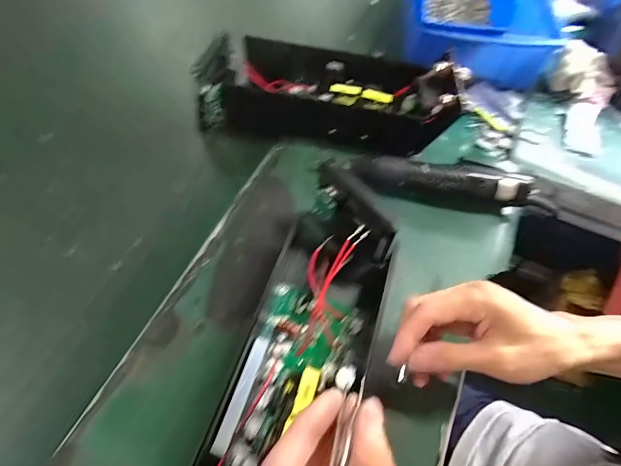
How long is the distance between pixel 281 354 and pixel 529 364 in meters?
0.190

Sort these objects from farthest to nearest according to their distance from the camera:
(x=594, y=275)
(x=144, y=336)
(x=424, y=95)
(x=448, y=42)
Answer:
(x=594, y=275), (x=448, y=42), (x=424, y=95), (x=144, y=336)

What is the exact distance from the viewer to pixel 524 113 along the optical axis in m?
0.472

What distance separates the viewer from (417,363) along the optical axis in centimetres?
25.3

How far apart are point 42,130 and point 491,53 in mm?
1200

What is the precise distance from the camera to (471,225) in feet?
1.272

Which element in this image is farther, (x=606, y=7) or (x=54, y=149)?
(x=54, y=149)

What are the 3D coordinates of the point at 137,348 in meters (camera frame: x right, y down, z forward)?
(-0.155, 0.104, 0.309)

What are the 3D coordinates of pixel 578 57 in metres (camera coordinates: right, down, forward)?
(0.354, -0.231, 0.454)

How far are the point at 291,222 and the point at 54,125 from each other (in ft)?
3.383

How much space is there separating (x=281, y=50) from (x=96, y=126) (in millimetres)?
895

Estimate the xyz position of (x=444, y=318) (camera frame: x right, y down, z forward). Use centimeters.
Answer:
(9.8, 6.3, 25.2)

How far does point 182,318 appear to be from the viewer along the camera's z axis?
1.073 ft

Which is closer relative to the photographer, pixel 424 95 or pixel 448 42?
pixel 424 95

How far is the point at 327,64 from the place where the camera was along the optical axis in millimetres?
452

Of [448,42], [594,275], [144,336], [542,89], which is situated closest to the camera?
[144,336]

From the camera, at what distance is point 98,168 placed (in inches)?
45.34

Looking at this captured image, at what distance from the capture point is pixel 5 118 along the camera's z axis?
39.01 inches

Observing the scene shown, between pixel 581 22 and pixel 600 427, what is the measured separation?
23.29 inches

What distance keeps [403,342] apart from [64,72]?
1.161 metres

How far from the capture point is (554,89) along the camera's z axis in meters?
0.489

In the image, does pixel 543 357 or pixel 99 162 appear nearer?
pixel 543 357

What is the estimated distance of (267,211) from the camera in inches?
15.33
